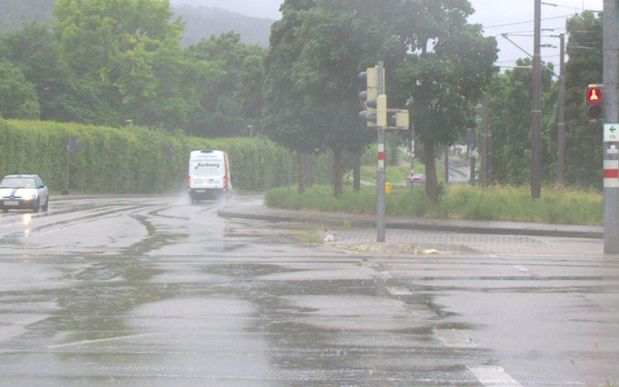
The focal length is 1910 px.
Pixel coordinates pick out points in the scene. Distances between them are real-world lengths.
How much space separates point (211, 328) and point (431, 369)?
11.8ft

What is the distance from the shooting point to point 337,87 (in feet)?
179

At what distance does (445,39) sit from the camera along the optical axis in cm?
5575

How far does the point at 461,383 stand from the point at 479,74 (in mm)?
41251

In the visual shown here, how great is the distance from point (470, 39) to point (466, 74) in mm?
1623

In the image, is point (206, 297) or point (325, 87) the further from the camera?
point (325, 87)

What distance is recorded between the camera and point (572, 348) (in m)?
15.6

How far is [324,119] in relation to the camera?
211 feet

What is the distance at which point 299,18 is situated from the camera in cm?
6534

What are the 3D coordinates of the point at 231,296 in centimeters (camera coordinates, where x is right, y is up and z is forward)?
(-82, -108, 2004)

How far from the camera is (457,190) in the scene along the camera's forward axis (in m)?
55.9

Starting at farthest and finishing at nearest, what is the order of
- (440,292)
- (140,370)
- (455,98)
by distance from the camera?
(455,98)
(440,292)
(140,370)

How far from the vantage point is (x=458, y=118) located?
54065 mm

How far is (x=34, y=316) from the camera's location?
1799 centimetres

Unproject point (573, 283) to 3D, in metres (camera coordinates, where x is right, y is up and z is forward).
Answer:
(3.31, -1.11, 24.02)

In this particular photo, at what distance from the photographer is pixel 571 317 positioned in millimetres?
18411

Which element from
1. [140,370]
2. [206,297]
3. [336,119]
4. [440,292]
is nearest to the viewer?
[140,370]

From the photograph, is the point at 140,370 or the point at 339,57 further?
the point at 339,57

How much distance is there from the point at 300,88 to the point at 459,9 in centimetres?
1158

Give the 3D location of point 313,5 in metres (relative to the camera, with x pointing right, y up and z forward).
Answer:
(0.12, 6.36, 65.10)

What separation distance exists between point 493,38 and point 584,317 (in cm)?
3583

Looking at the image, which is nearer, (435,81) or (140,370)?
(140,370)

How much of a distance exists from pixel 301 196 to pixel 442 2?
13153 mm
